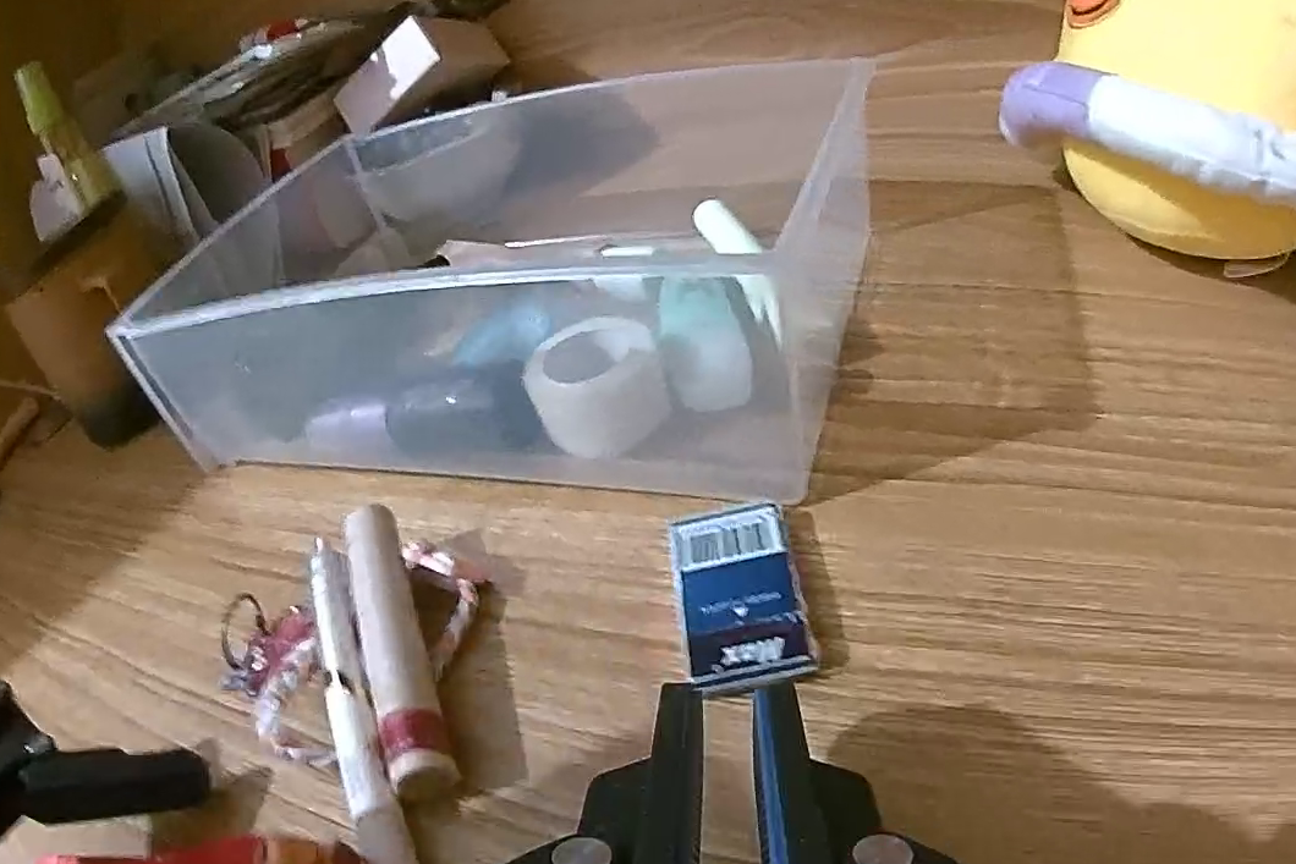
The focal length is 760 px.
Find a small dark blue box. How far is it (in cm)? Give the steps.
Location: (740, 596)
Opposite edges: (678, 608), (800, 587)
Apparent span = √((800 − 678)² + (608 − 587)²) = 124 px
Actual span ≈ 2.8 cm
Depth = focal length × actual span ÷ apparent span = 760 × 2.8 ÷ 124 = 17.2 cm
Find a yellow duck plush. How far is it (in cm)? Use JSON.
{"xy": [1219, 67], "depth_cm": 15.8}
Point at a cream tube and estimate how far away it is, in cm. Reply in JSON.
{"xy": [399, 647], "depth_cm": 16.4}
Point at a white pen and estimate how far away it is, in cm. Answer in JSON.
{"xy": [352, 703], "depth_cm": 15.6}
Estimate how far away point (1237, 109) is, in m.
0.159
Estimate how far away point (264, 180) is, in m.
0.332
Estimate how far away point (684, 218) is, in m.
0.301
